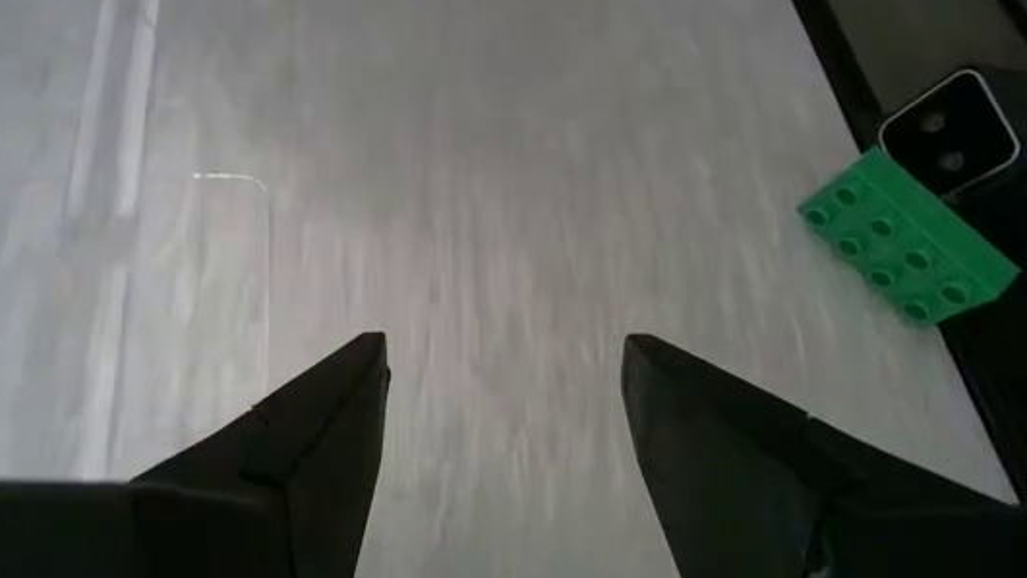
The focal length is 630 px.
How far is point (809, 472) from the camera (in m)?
0.060
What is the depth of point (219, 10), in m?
0.265
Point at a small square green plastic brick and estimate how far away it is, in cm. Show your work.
Location: (919, 256)
Opposite edges: (871, 284), (940, 204)
Span in pixels = sqrt((940 - 871)**2 + (284 - 204)**2) = 106 px
True span ~ 3.7 cm
Distance from the camera = focal length * true span / span in pixels = 630 * 3.7 / 106 = 22.0 cm
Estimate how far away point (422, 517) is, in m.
0.187
